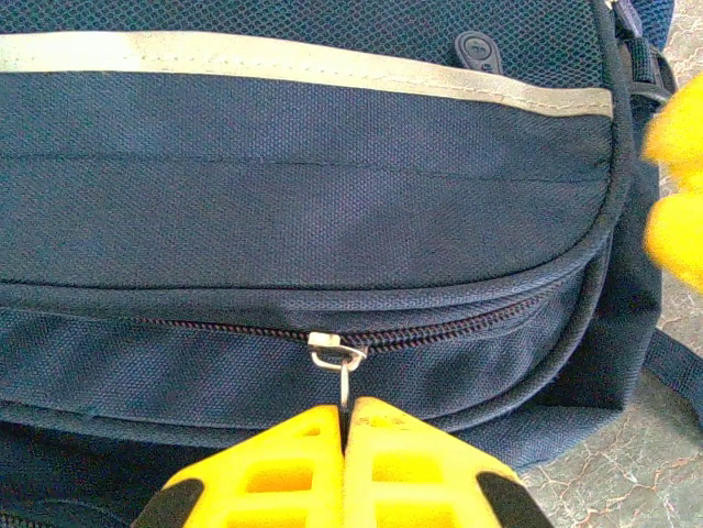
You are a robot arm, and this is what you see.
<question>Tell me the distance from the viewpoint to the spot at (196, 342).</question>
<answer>Somewhere near 10.7cm.</answer>
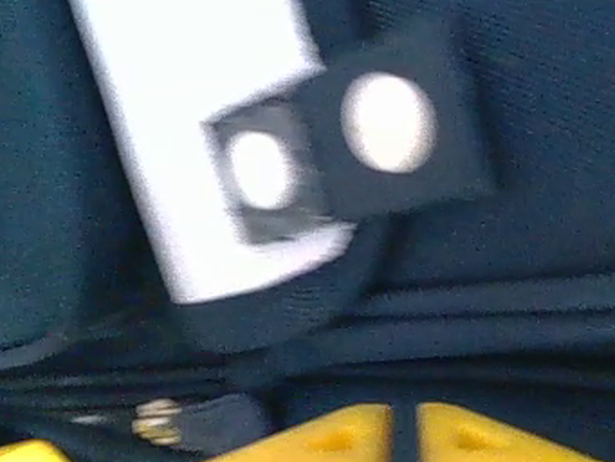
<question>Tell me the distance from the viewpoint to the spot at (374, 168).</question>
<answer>Somewhere near 10.8cm.</answer>
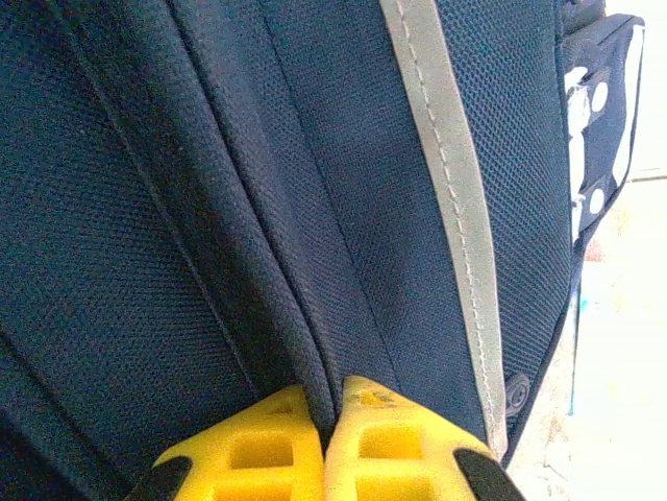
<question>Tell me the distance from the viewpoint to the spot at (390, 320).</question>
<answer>Somewhere near 12.3cm.</answer>
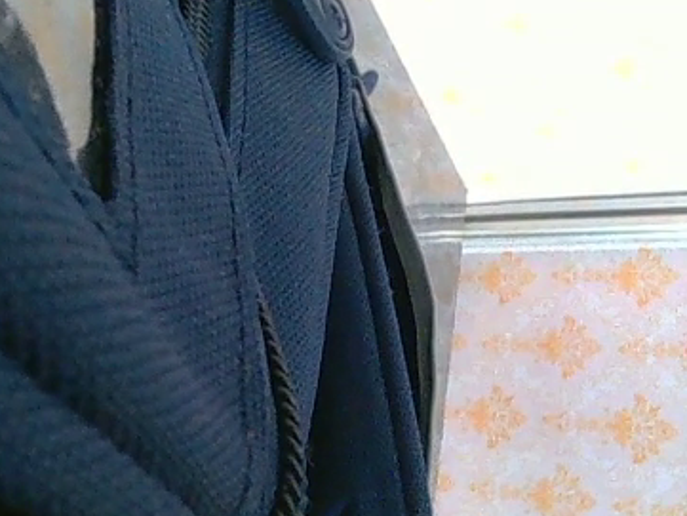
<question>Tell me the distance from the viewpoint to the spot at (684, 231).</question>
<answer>Somewhere near 73.1cm.</answer>
